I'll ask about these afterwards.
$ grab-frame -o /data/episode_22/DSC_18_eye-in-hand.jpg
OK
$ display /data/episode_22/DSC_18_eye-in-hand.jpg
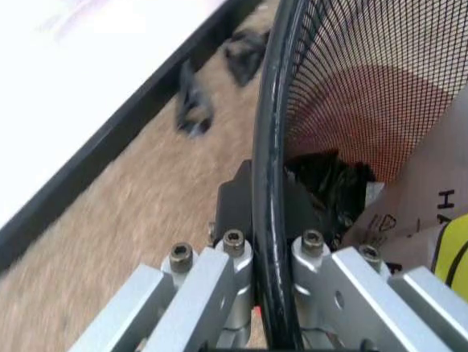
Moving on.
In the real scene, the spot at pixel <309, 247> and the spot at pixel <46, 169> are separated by 281 millimeters, point to point.
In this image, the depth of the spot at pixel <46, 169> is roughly 264 millimeters.
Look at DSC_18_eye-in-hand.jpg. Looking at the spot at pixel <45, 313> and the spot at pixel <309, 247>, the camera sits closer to the spot at pixel <309, 247>.
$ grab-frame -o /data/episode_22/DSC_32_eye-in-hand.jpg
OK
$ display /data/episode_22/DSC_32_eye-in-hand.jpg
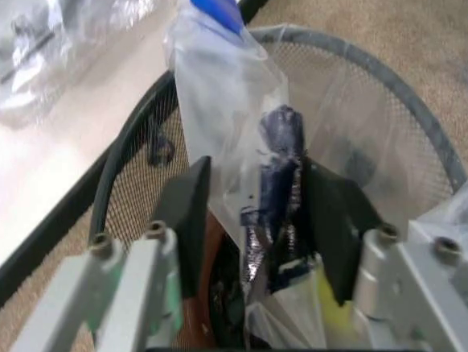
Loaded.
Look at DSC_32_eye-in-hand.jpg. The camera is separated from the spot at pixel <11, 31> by 247 millimeters.
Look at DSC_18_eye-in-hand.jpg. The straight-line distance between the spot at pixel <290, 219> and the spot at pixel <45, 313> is 331 millimeters.
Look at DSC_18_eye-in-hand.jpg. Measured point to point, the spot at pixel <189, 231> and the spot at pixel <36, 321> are 190 millimeters apart.
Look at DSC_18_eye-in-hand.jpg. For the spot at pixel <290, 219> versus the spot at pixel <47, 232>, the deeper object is the spot at pixel <47, 232>.
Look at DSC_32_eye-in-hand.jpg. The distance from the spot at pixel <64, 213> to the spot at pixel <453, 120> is 659 millimeters.
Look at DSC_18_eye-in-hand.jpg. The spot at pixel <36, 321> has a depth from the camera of 298 millimeters.
